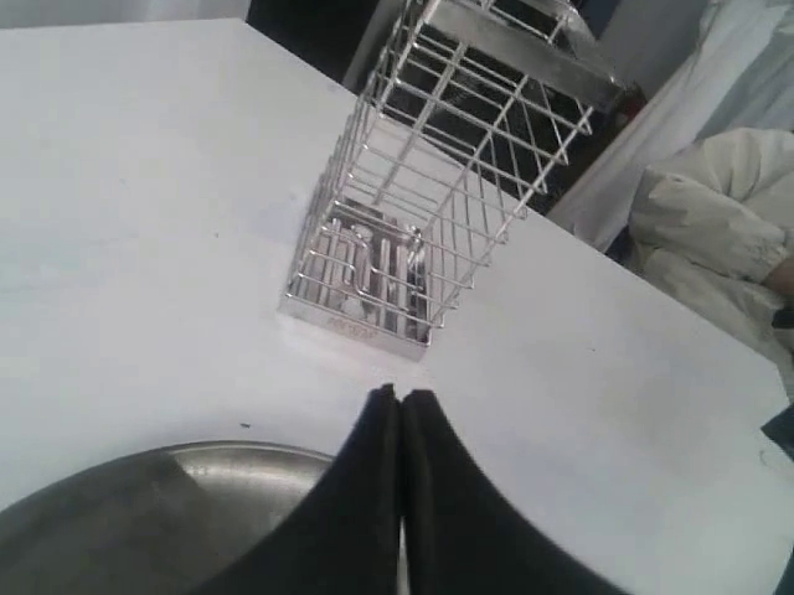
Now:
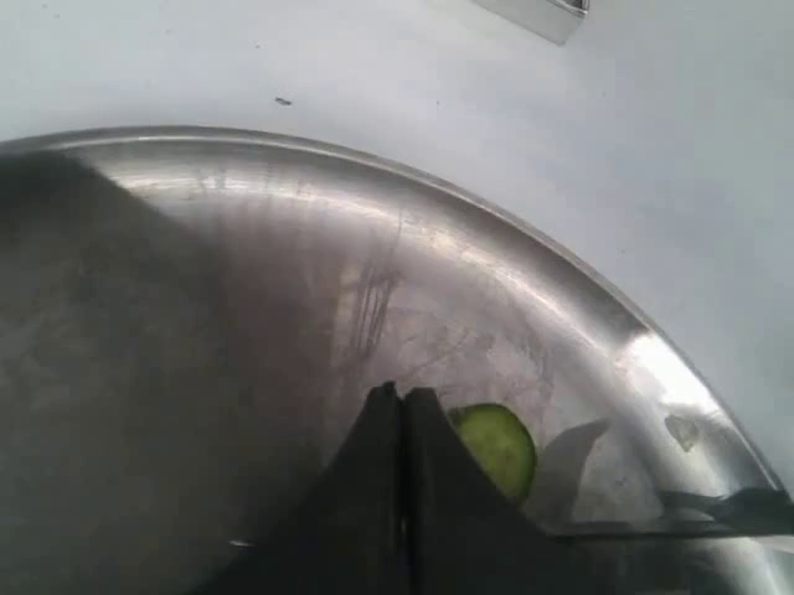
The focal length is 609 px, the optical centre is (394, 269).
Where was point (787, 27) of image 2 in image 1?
[581, 312]
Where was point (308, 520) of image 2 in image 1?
on the gripper
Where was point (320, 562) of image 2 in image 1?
on the gripper
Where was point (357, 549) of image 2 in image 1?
on the gripper
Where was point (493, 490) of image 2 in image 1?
on the gripper
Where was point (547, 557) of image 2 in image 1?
on the gripper
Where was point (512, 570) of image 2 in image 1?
on the gripper
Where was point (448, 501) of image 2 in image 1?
on the gripper
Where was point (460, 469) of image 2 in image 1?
on the gripper
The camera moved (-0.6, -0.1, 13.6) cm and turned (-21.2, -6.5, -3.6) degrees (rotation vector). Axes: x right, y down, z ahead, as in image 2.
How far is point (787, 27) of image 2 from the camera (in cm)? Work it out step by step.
Match in image 1: (581, 312)
Lens distortion: small
Corrected for the turn = (581, 312) rotated by (21.2, 6.5, 3.6) degrees = (674, 93)
Disparity in x = 674 - 787 = -113 px
Pixels from centre = 674 - 394 = 280 px
Depth = (focal length * move right - pixels from centre * move ahead) / disparity = (609 * (-0.6) - 280 * 13.6) / (-113) = (-365.4 - 3808) / (-113) = -4173.4 / (-113) = 36.9 cm
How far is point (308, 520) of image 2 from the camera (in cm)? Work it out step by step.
Match in image 1: it moves with the camera, so can't triangulate
Depth by eye ≈ 7.3 cm
